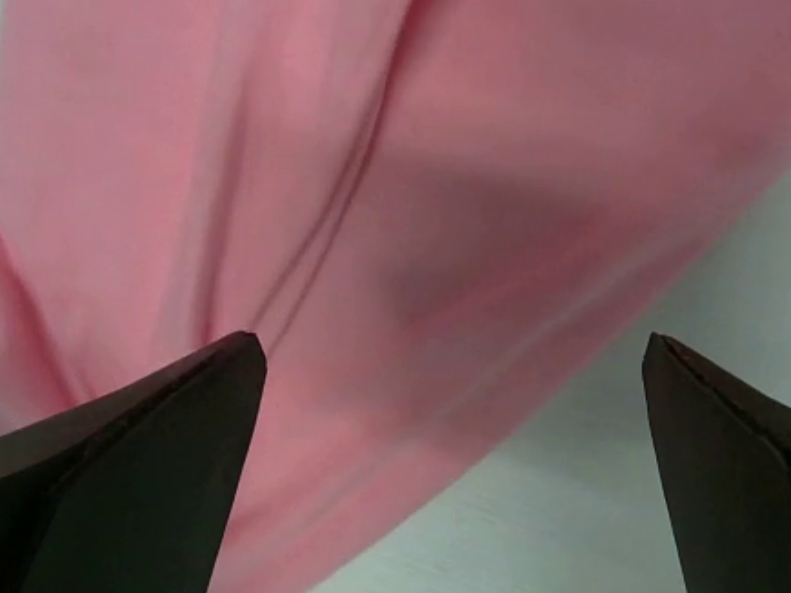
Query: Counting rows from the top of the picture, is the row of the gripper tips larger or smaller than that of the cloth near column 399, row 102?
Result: larger
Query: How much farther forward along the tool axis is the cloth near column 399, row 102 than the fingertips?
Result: around 2.7 inches
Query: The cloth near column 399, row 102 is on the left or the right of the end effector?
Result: left
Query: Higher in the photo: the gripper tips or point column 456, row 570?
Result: the gripper tips
